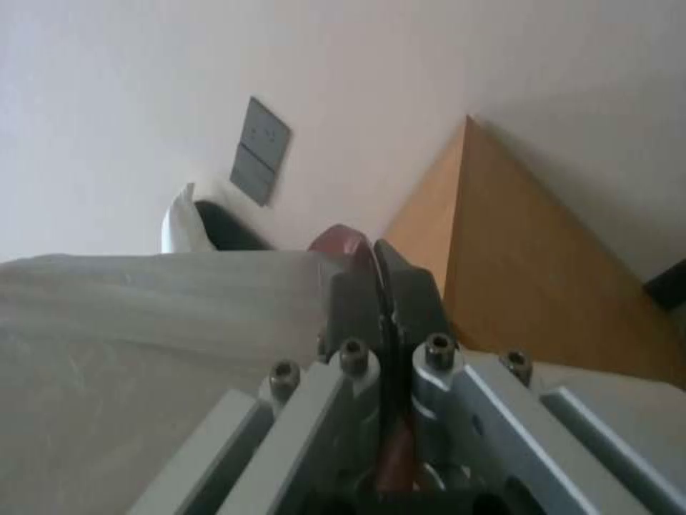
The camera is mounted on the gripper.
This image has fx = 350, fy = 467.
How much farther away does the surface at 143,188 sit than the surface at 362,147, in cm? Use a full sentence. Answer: The surface at 143,188 is more remote from the camera than the surface at 362,147 by 25.4 cm.
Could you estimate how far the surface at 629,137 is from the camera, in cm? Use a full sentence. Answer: The range from the camera to the surface at 629,137 is 49.8 cm.
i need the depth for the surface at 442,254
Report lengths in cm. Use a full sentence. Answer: The distance between the camera and the surface at 442,254 comes out to 37.7 cm.
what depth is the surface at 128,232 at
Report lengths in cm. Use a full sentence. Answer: The surface at 128,232 lies at roughly 100.4 cm from the camera.
